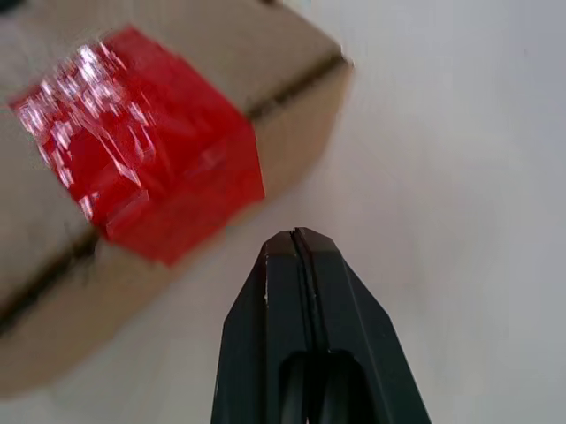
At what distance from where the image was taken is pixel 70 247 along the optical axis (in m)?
0.084

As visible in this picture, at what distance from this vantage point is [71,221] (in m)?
0.085

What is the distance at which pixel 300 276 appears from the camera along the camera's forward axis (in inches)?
2.73

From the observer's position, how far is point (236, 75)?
101mm

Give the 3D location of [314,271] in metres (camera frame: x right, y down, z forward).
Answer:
(0.007, 0.012, 0.069)

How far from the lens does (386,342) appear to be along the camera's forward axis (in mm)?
61

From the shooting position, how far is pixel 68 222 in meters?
0.085

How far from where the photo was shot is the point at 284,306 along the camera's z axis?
0.063 meters

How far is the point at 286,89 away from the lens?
3.93 inches

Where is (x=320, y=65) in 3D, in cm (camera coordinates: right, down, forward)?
(1.3, -4.3, 10.3)

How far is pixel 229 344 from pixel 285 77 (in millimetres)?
75

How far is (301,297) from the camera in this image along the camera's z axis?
6.5 centimetres

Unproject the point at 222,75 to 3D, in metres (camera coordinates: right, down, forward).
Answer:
(-0.016, -0.039, 0.101)
